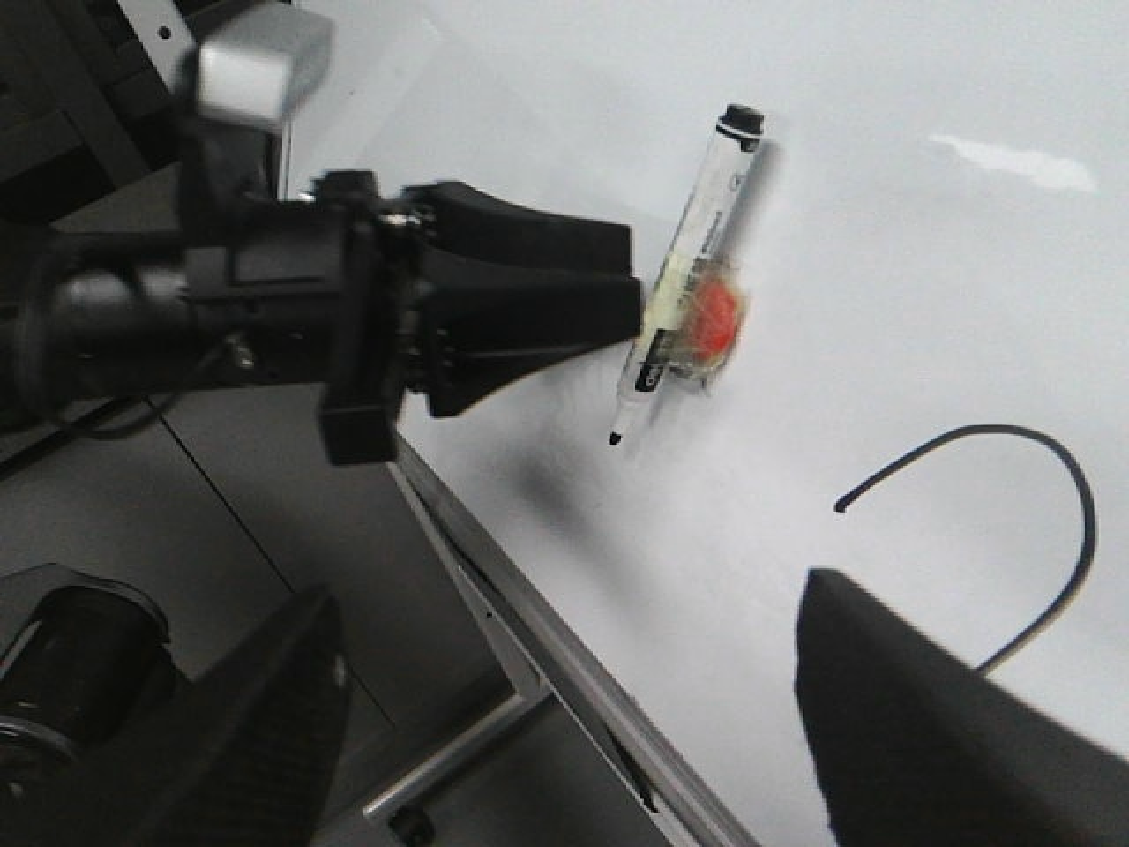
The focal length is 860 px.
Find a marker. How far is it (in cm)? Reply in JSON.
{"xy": [734, 140], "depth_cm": 27.8}
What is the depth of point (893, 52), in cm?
25.7
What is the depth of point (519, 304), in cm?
27.2
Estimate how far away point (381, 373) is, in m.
0.261
